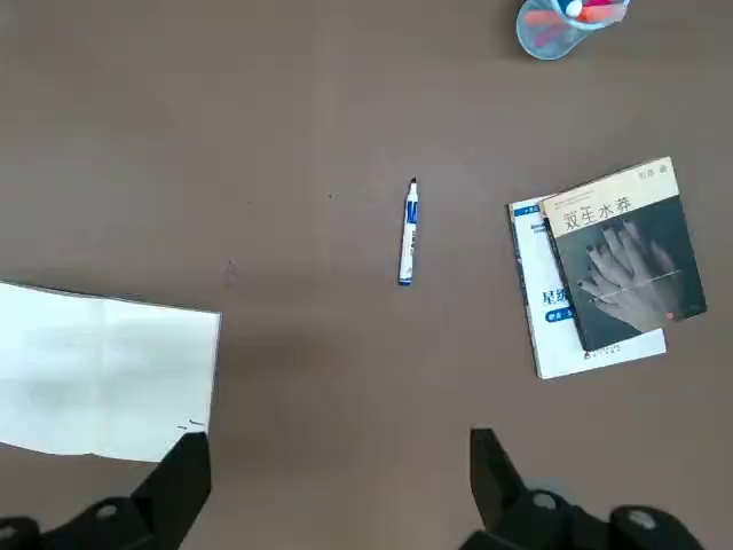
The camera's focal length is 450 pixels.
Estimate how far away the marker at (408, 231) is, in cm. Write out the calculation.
Physical size ≈ 13.8 cm
Opposite edges: (405, 285), (413, 177)
Size in the image = √((413 - 405)² + (285 - 177)²) = 108 px
Distance from the camera = focal length × physical size / size in the image = 450 × 13.8 / 108 = 57.5 cm
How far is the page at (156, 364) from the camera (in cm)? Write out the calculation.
Physical size ≈ 20.7 cm
Opposite edges: (147, 459), (162, 307)
Size in the image = √((162 - 147)² + (459 - 307)²) = 153 px
Distance from the camera = focal length × physical size / size in the image = 450 × 20.7 / 153 = 60.9 cm
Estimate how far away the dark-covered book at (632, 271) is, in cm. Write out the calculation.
Physical size ≈ 20.9 cm
Opposite edges: (604, 177), (650, 330)
Size in the image = √((650 - 604)² + (330 - 177)²) = 160 px
Distance from the camera = focal length × physical size / size in the image = 450 × 20.9 / 160 = 58.8 cm
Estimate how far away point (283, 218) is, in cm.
57.0
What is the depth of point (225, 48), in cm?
54.7
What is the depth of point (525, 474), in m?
0.614
